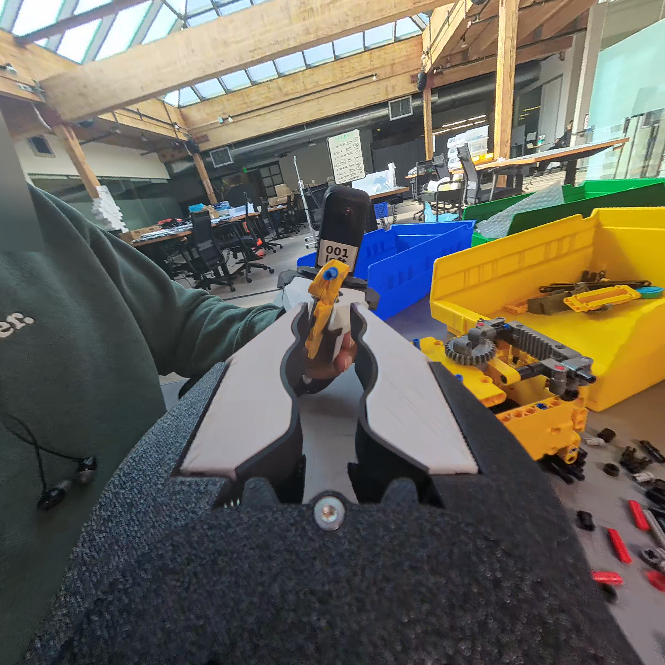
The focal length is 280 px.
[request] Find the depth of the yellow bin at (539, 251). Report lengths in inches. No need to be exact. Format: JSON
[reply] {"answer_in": 16}
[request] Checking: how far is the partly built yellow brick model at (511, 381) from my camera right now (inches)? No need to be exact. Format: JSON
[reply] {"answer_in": 6}
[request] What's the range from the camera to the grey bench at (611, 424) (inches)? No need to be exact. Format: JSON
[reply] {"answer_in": 9}
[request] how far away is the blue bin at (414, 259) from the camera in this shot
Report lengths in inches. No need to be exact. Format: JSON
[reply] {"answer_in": 18}
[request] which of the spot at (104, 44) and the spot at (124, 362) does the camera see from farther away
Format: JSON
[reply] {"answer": "spot at (104, 44)"}
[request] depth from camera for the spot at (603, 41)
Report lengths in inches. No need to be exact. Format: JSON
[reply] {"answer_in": 155}
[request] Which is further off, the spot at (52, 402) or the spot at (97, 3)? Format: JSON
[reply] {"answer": "spot at (97, 3)"}
